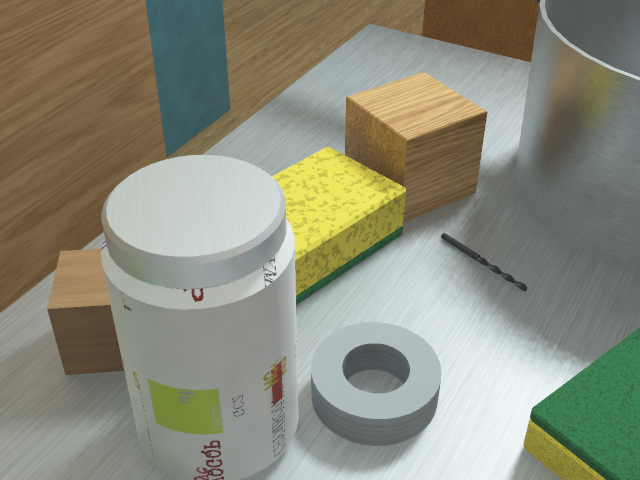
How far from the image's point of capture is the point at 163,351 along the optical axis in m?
0.310

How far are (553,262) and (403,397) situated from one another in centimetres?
15.4

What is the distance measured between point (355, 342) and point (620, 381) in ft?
0.403

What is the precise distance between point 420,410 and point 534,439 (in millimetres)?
51

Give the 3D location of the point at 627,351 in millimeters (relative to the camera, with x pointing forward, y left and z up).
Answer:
(391, -144, -52)

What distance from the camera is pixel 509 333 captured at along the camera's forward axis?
438mm

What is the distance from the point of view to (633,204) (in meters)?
0.454

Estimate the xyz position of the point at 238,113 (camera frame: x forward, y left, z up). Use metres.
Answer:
(2.189, 0.214, 0.332)

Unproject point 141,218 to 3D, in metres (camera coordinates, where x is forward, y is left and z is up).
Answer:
(0.302, 0.065, 0.008)

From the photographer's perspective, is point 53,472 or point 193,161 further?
point 53,472

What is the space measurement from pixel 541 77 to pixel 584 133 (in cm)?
4.7

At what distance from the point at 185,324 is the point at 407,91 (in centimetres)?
27.1

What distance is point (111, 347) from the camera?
40.6 centimetres

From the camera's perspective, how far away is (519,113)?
2.025ft

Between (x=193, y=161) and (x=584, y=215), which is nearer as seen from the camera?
(x=193, y=161)

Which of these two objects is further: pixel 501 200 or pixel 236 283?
pixel 501 200

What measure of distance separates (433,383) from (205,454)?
4.33 inches

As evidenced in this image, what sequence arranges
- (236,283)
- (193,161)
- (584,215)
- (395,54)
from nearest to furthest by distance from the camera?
(236,283), (193,161), (584,215), (395,54)

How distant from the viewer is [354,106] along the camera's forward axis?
509 millimetres

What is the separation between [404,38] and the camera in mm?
717

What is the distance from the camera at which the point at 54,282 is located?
0.401 meters

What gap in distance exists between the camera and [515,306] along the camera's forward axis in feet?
1.489

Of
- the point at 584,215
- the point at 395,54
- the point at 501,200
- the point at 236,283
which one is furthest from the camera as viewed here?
the point at 395,54
